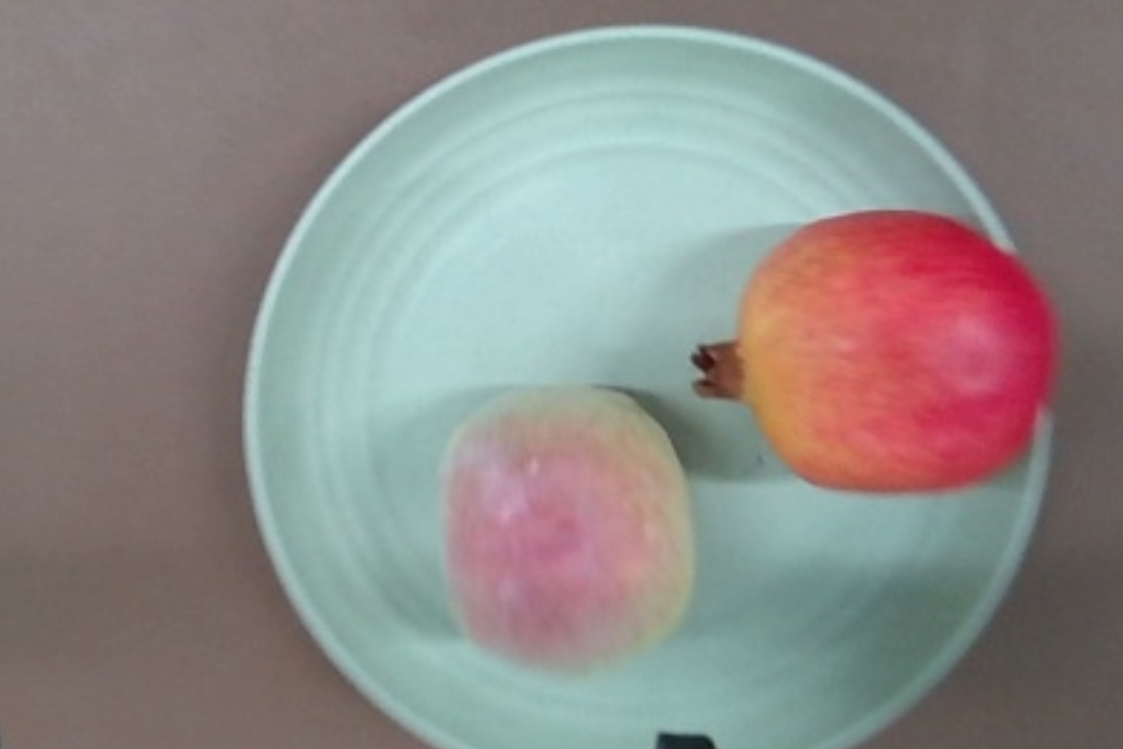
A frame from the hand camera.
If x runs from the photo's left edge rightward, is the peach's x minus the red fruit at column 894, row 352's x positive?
no
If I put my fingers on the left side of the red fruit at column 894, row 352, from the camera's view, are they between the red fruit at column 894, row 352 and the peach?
yes
